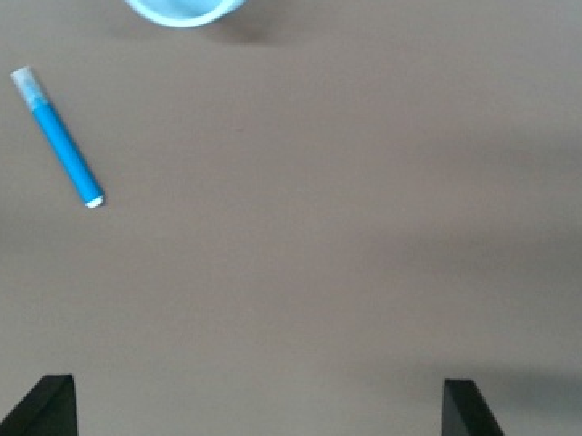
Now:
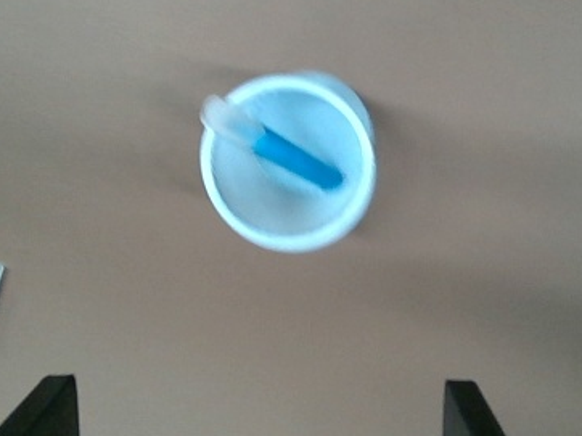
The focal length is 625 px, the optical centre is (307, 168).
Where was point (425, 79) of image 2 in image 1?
out of view
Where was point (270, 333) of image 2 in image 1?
[208, 143]
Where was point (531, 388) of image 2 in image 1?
[424, 140]
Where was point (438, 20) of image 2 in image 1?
out of view
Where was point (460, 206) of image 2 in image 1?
out of view
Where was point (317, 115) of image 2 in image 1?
out of view
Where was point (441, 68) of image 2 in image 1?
out of view
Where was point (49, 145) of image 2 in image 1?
out of view
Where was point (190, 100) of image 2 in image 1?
out of view
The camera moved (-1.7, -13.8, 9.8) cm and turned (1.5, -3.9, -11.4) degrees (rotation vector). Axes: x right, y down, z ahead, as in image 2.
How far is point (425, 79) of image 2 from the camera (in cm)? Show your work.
Match in image 1: out of view, so can't triangulate
Depth ≈ 39.1 cm
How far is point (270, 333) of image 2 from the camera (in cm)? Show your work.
Match in image 1: (208, 143)
Lens distortion: small
With the camera's turn undone = (208, 143) rotated by (-1.5, 3.9, 11.4) degrees = (256, 145)
Shift in y = 145 - 333 = -188 px
Pixels from centre = 145 - 168 = -23 px
Depth = (focal length × move down - pixels from centre × move ahead) / shift = (625 × (-13.8) - (-23) × 9.8) / (-188) = (-8625 - (-225.4)) / (-188) = -8399.6 / (-188) = 44.7 cm
